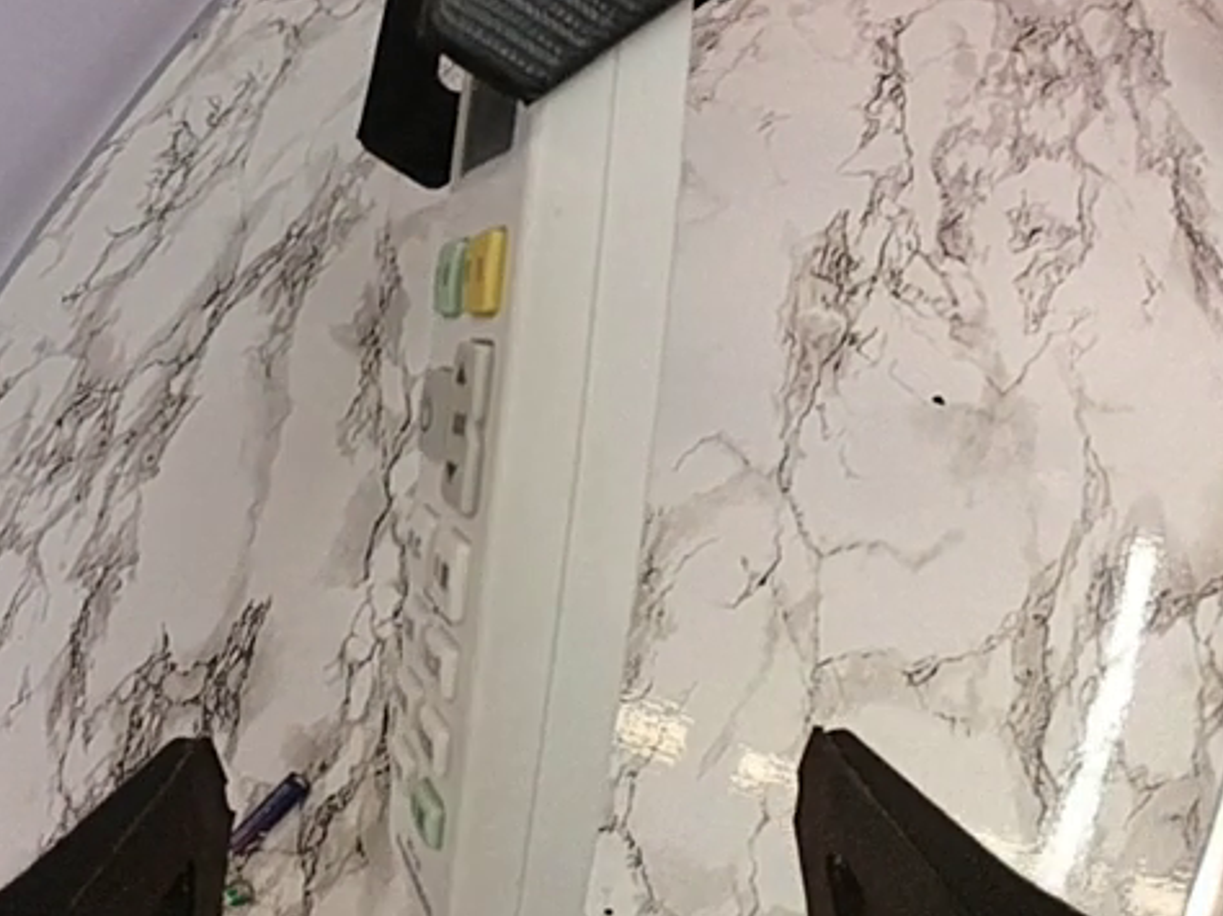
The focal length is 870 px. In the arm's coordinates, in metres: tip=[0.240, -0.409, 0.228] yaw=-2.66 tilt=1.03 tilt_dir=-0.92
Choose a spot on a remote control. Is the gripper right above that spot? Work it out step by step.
Remote control: at (550, 550)
Where the gripper would land: (510, 788)
Gap right in the image ≈ 0.010 m
Gap up in the image ≈ 0.023 m
Image right, in the arm's axes = (cos(yaw), sin(yaw)) = (cos(-2.66), sin(-2.66)) = (-0.886, -0.463)
Image up, in the arm's axes = (-sin(yaw), cos(yaw)) = (0.463, -0.886)
Move = gap right × image right + gap up × image up = 0.010 × (-0.886, -0.463) + 0.023 × (0.463, -0.886) = (0.002, -0.025) m
Goal = tip + move = (0.240, -0.409) + (0.002, -0.025) = (0.242, -0.434) m
Distance to move = √(0.002² + (-0.025)²) = 0.025 m
Lined up (within 0.02 m)? 0.025 ≥ 0.02, so no
